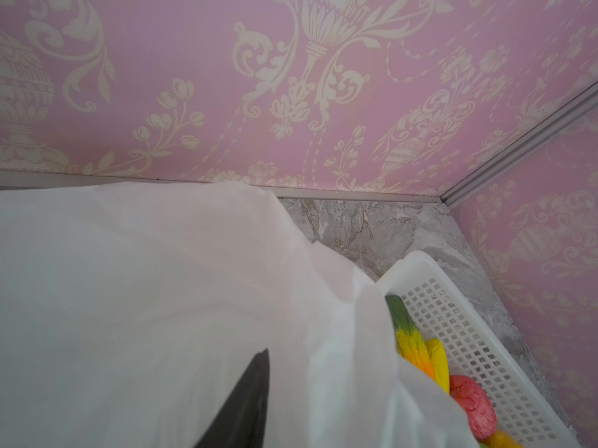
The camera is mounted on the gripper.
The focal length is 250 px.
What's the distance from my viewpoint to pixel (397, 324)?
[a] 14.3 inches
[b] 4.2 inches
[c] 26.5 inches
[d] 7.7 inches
[a] 14.3 inches
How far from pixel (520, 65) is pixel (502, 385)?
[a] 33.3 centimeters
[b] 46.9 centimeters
[b] 46.9 centimeters
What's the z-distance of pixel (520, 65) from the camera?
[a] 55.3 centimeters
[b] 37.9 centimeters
[b] 37.9 centimeters
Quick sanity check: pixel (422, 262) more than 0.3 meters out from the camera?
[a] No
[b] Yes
[b] Yes
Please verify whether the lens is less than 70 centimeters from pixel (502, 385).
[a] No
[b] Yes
[b] Yes
